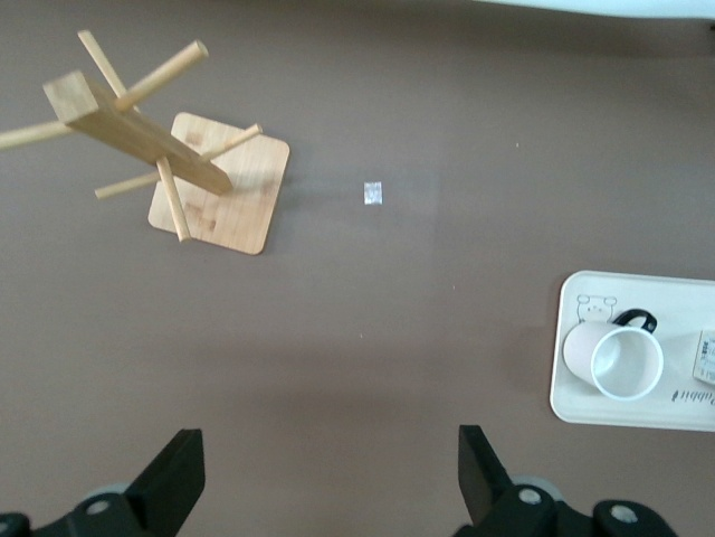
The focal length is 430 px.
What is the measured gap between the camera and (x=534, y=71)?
60.6 cm

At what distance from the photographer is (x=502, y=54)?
60.3 centimetres

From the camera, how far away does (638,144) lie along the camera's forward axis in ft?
2.02

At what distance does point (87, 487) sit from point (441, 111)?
2.380ft

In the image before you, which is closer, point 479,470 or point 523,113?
point 479,470

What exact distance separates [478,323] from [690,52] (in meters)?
0.49

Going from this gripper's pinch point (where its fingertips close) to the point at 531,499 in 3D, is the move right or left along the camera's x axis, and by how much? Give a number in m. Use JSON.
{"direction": "right", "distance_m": 0.051}

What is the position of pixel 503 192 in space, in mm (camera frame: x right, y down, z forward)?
(202, -114, 612)

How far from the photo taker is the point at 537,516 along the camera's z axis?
97 mm

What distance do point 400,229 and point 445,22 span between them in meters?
0.29

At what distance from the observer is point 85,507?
0.10 metres

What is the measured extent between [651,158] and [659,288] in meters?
0.19

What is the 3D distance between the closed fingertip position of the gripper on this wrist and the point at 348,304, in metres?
0.45

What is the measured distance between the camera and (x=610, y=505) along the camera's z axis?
10.1 cm

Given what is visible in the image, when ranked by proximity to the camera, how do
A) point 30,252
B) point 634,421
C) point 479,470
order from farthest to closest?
point 634,421 → point 30,252 → point 479,470

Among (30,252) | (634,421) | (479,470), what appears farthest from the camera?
(634,421)

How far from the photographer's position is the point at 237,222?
23.23 inches

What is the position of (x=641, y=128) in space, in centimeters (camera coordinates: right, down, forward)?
(40.3, -20.9, 61.6)

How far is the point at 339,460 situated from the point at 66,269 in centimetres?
46.4

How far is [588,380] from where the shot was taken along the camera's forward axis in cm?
58.1

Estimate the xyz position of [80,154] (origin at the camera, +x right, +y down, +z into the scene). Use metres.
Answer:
(-0.382, -0.162, 0.585)

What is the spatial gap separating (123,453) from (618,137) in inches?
32.87

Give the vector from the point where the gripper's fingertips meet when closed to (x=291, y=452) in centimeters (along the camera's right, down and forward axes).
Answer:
(-8.9, 19.2, 45.0)

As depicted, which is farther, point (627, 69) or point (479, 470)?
point (627, 69)

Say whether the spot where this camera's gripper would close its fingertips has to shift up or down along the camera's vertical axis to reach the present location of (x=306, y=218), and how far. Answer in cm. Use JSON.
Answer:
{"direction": "up", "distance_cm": 13.8}

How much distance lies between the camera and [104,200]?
589 mm
